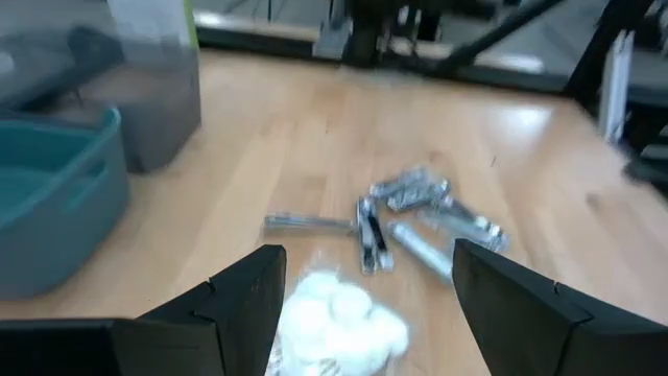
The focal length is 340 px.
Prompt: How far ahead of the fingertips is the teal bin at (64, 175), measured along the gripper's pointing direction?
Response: about 9.8 cm

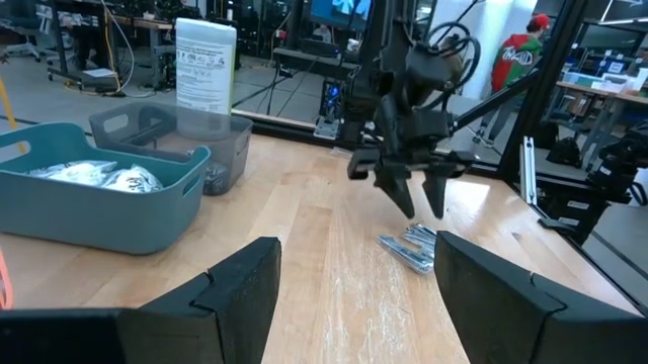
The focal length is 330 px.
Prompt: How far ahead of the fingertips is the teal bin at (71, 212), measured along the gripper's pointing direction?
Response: about 17.1 cm

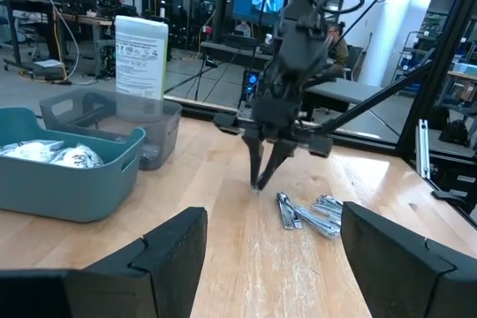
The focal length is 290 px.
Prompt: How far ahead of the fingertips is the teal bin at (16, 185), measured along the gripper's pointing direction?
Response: about 17.1 cm

